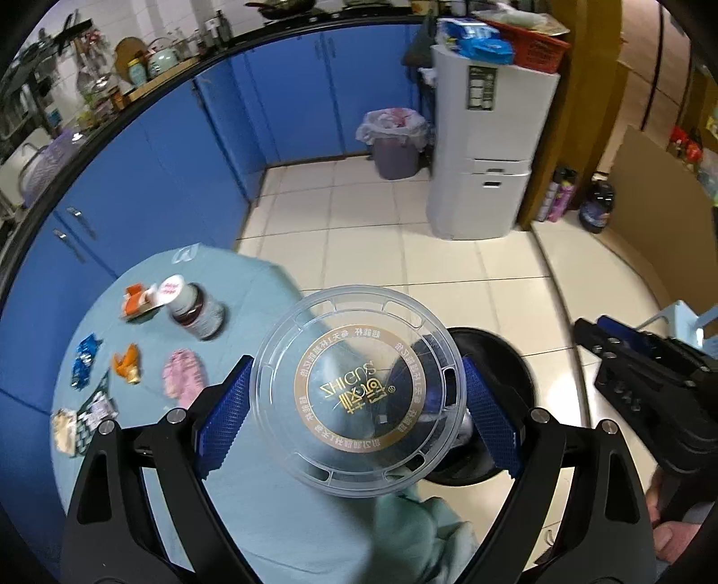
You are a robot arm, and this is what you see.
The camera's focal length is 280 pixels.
I'm wondering how far the surface at [383, 107] is from the surface at [483, 351]. -> 125.0 cm
Find the depth of the surface at [465, 180]. -> 80.7 cm
What's the z-distance of the surface at [154, 152] from the camera? -> 57.7 cm
What's the range from the camera to the surface at [287, 84]? -> 102.6 cm
